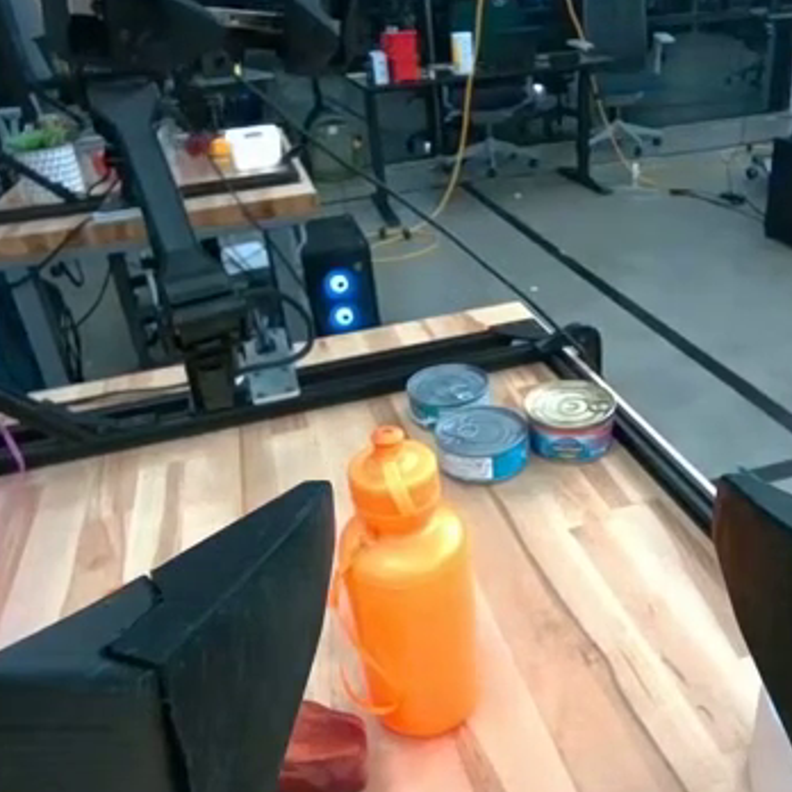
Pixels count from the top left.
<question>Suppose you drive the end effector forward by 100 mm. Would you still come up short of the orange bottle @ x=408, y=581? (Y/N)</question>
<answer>Y</answer>
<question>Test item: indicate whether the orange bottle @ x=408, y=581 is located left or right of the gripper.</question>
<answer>Left, that's it.</answer>
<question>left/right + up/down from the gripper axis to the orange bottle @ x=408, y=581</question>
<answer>Move 44 mm to the left and 170 mm down.</answer>
